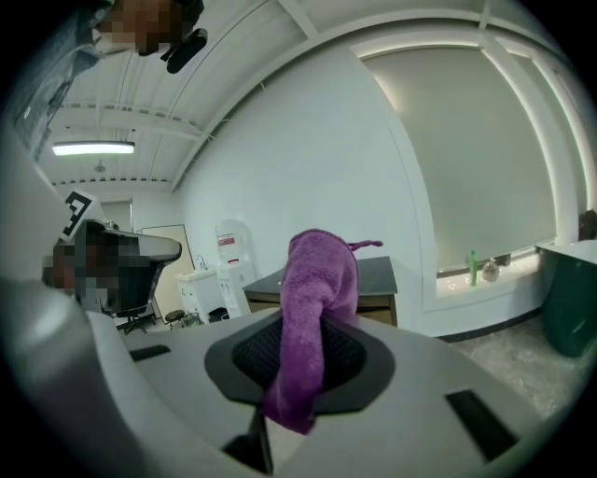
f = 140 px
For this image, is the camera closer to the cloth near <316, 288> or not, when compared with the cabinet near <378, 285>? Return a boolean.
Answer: true
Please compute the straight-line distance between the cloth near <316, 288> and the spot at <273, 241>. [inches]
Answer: 49.2 inches
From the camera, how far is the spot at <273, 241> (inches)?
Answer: 51.9 inches
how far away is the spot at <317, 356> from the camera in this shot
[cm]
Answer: 7.7 centimeters
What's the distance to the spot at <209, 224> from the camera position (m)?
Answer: 2.011 meters
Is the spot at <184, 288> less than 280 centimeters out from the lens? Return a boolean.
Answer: true
